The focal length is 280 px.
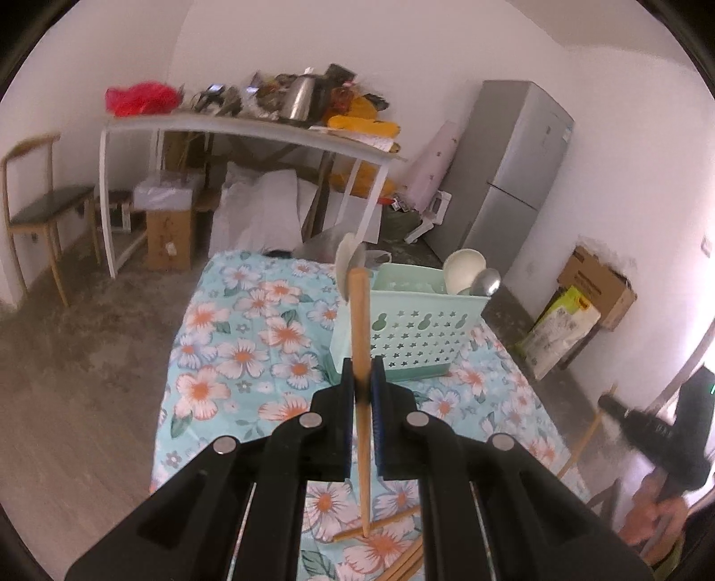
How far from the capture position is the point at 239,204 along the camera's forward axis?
1.16 metres

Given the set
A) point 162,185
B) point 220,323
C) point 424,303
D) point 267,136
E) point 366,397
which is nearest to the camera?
point 366,397

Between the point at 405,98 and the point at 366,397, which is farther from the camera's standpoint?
the point at 405,98

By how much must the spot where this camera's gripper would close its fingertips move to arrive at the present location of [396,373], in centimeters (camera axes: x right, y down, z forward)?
(5.0, 6.0, 21.8)

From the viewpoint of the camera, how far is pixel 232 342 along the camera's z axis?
313 millimetres

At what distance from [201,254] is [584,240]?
2189 millimetres

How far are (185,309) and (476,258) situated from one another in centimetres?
103.7

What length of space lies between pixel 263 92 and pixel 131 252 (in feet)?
3.30

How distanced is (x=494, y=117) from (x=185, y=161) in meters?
2.07

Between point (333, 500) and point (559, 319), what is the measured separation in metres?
1.51

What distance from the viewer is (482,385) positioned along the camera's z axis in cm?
39.1

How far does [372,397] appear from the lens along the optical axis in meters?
0.10

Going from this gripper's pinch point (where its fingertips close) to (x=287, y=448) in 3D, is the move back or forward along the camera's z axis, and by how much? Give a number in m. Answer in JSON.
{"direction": "back", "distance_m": 0.066}

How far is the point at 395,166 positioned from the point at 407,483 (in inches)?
86.02

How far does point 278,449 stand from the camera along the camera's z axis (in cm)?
6.3

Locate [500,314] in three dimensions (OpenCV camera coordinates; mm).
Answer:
(1000, 94, 1744)

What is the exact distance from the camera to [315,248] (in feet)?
4.65

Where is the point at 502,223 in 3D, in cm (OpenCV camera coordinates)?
(107.4, -57.9, 178.0)

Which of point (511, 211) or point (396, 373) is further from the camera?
point (511, 211)

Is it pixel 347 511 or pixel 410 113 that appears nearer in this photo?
pixel 347 511

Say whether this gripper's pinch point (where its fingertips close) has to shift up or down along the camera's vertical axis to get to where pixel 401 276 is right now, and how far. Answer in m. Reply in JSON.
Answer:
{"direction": "up", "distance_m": 0.066}

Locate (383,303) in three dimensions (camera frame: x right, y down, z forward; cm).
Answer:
(2.6, 0.2, 27.2)

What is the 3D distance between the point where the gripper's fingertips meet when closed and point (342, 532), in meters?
0.17

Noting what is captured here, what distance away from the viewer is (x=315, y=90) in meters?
0.75

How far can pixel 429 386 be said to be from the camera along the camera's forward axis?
35.1cm

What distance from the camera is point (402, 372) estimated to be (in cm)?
35.2

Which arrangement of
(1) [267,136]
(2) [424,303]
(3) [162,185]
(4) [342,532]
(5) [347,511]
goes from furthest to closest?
1. (3) [162,185]
2. (1) [267,136]
3. (2) [424,303]
4. (5) [347,511]
5. (4) [342,532]
